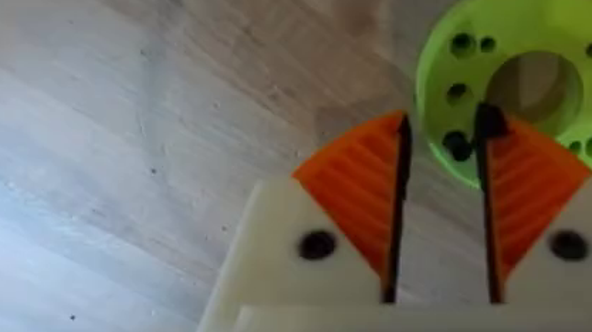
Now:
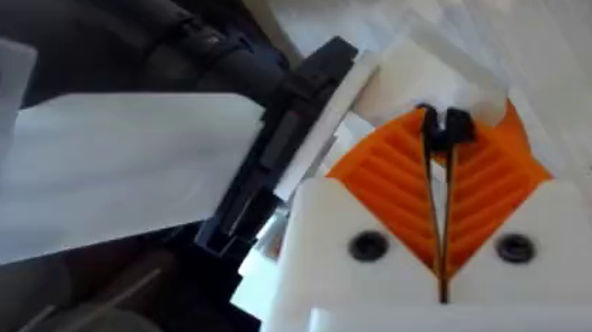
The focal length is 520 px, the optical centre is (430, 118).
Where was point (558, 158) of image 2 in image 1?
[201, 288]
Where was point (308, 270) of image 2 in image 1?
on the gripper
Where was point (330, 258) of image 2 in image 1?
on the gripper
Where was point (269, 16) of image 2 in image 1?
out of view
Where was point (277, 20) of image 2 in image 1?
out of view
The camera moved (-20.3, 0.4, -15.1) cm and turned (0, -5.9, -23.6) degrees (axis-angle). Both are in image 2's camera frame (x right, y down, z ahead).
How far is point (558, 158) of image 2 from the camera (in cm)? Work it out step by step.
Match in image 1: (201, 288)
Lens distortion: small
Corrected for the turn = (201, 288) rotated by (0, 5.9, 23.6) degrees = (215, 190)
Shift in x = 215 - 558 = -343 px
Pixels from centre = 215 - 430 = -215 px
Depth = (focal length * move right - pixels from centre * move ahead) / shift = (520 * (-20.3) - (-215) * (-15.1)) / (-343) = (-10556 - 3246.5) / (-343) = -13802.5 / (-343) = 40.2 cm
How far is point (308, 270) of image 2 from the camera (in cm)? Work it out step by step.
Match in image 1: it moves with the camera, so can't triangulate
Depth ~ 12.8 cm
